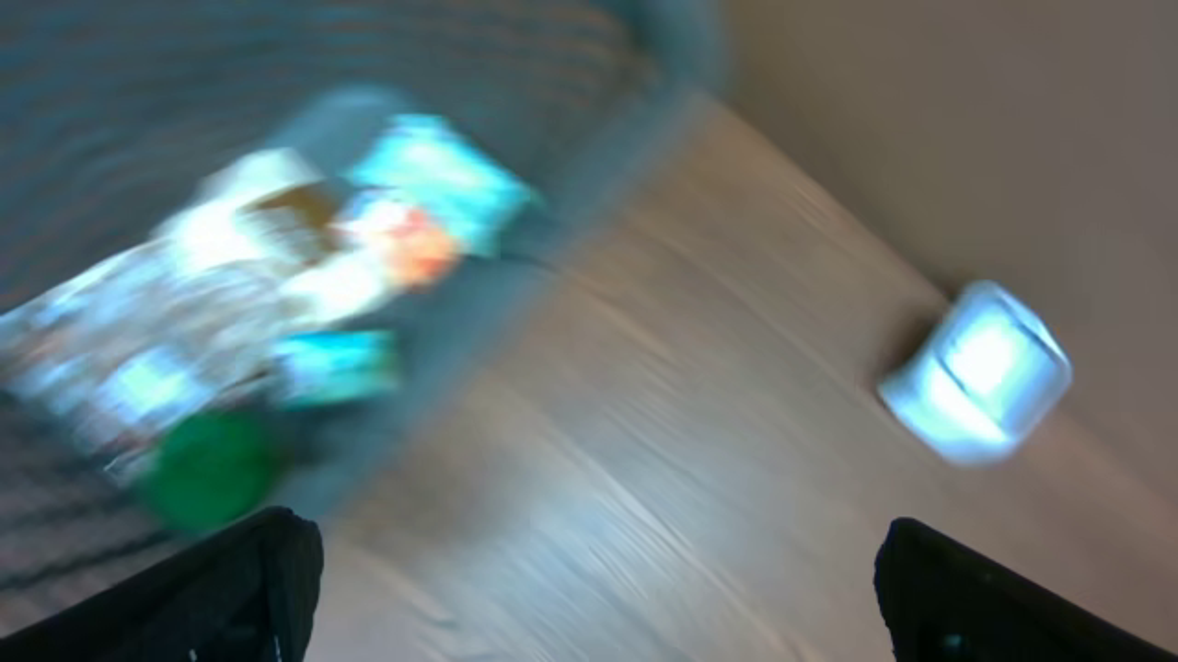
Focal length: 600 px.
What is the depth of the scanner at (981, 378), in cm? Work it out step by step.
Real size ~ 14.8 cm
Opposite edges: (925, 441), (1037, 317)
Size in pixels = sqrt((1037 - 925)**2 + (441 - 317)**2) = 167 px
Depth = focal length * real size / size in pixels = 600 * 14.8 / 167 = 53.2 cm
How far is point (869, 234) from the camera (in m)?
0.630
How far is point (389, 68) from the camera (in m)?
0.467
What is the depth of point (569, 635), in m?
0.469
